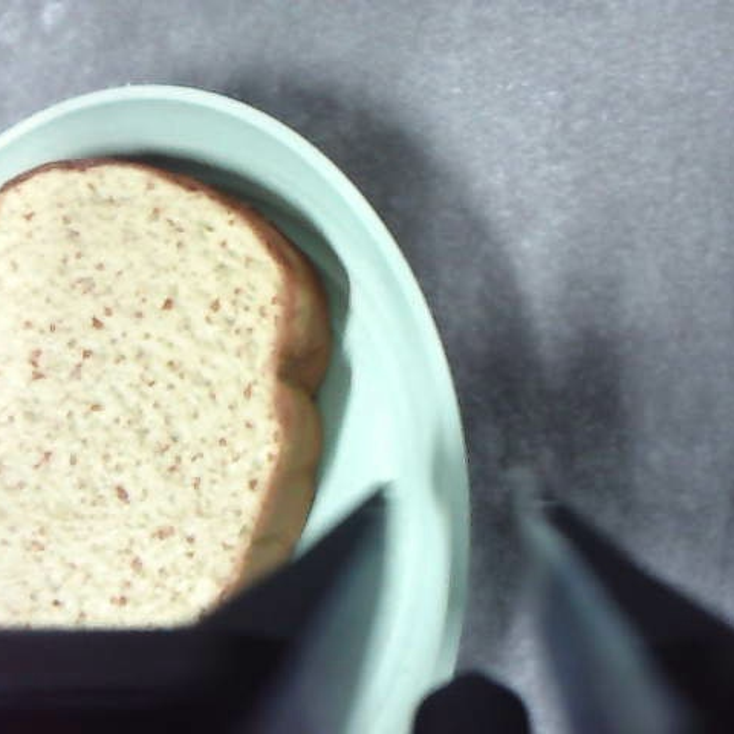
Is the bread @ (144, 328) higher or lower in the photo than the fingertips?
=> In the photo, the bread @ (144, 328) appears higher than the fingertips.
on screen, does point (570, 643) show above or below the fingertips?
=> Point (570, 643) appears below the fingertips in the 2D image.
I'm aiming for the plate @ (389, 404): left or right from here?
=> Easy: left.
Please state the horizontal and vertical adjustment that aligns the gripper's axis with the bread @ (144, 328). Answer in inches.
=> It's 2.9 inches to the left and 0.9 inches up in the gripper's frame.
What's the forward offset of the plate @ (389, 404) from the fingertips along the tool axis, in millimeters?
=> 28 millimeters in the pointing direction.
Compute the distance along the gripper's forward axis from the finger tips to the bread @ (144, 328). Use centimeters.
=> Approximately 3.9 centimeters.
